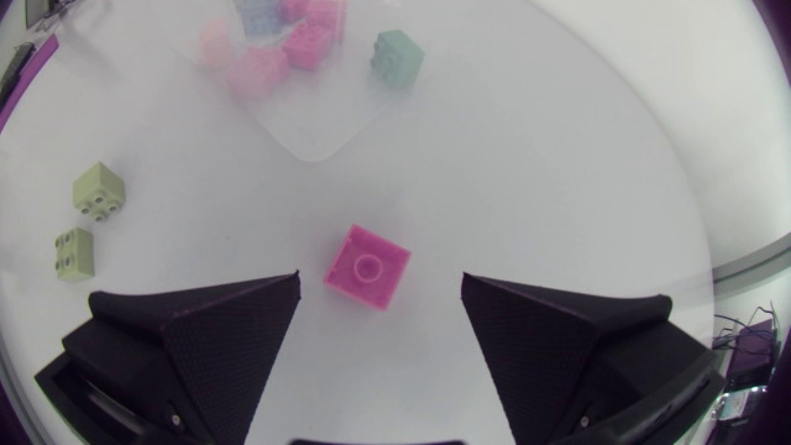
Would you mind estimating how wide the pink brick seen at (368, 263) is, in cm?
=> 3.0
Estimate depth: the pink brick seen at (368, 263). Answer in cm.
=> 12.8
